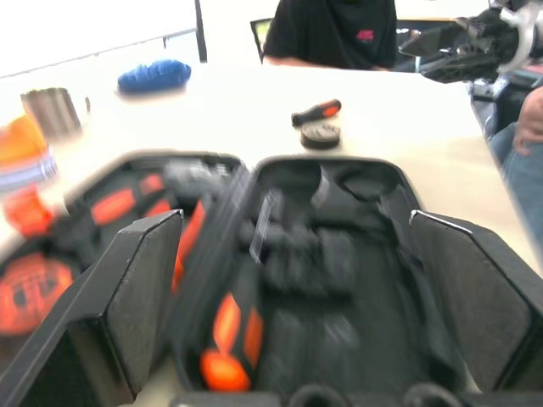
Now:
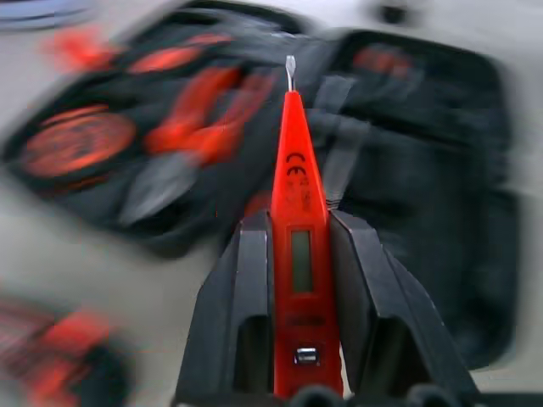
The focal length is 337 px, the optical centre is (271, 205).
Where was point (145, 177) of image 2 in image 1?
hidden
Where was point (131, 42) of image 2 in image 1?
[80, 198]
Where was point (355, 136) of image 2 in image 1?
[291, 244]
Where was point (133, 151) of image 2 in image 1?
hidden
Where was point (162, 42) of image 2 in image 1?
[110, 193]
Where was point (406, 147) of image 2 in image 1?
[338, 245]
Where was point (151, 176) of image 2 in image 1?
hidden
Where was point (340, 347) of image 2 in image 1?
on the gripper
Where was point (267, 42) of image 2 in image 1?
[205, 179]
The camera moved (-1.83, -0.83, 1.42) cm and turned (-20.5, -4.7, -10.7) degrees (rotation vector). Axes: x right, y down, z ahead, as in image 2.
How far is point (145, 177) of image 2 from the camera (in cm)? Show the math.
In image 1: hidden, so can't triangulate
Depth ~ 19.4 cm
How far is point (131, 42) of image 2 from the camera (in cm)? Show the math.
In image 1: (80, 198)
Lens distortion: small
Corrected for the turn = (80, 198) rotated by (20.5, 4.7, 10.7) degrees = (116, 39)
Parallax in x = 116 - 131 = -15 px
Pixels from centre = 116 - 271 = -155 px
Depth = (focal length * move right - pixels from centre * move ahead) / parallax = (337 * (-1.83) - (-155) * 1.42) / (-15) = (-616.71 - (-220.1)) / (-15) = -396.61 / (-15) = 26.4 cm
